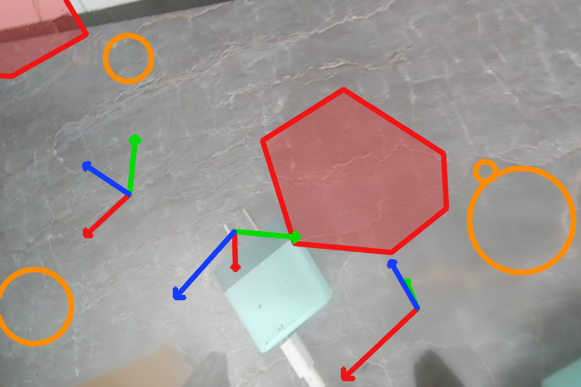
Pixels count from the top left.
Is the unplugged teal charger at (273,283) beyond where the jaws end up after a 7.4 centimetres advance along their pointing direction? No
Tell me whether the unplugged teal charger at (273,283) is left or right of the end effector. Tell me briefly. My answer: left.
